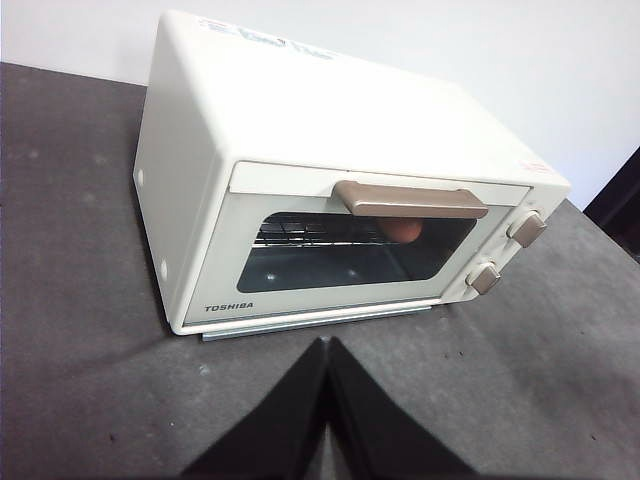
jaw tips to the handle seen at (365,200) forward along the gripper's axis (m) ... 0.18
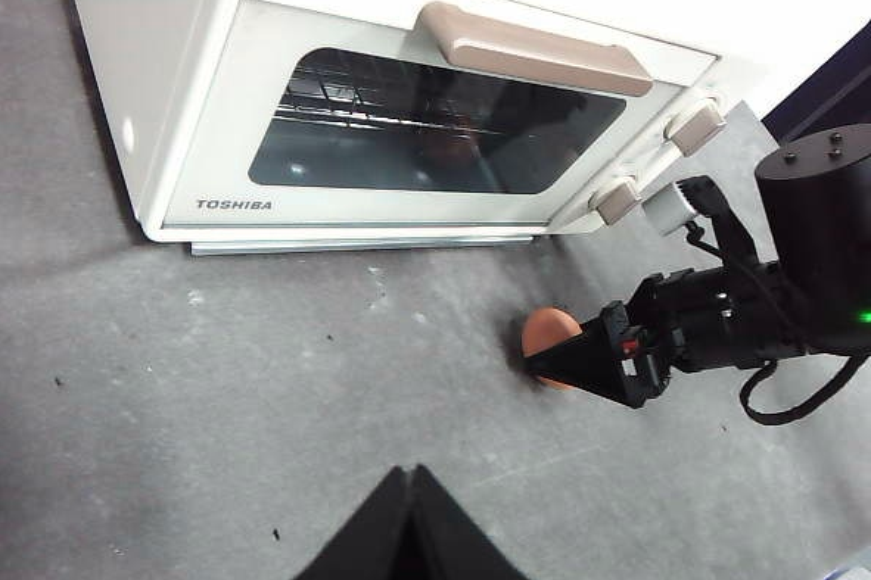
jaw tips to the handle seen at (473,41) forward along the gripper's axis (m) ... 0.19
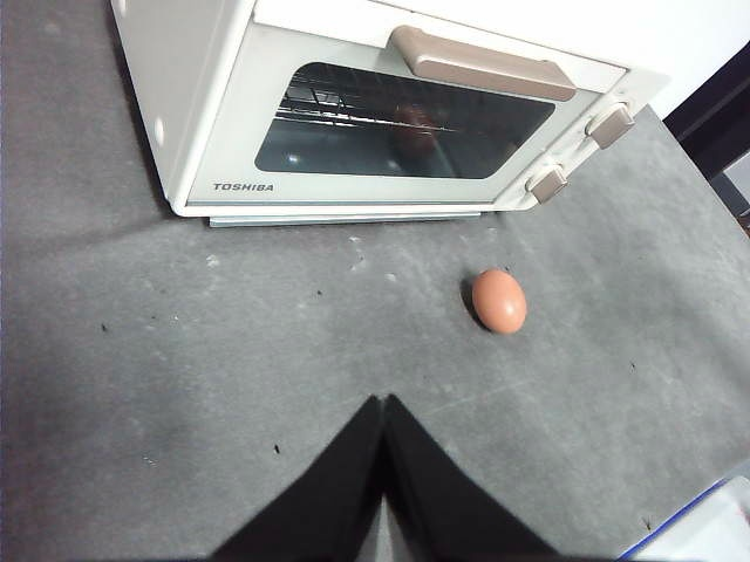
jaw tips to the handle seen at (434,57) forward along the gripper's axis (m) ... 0.19
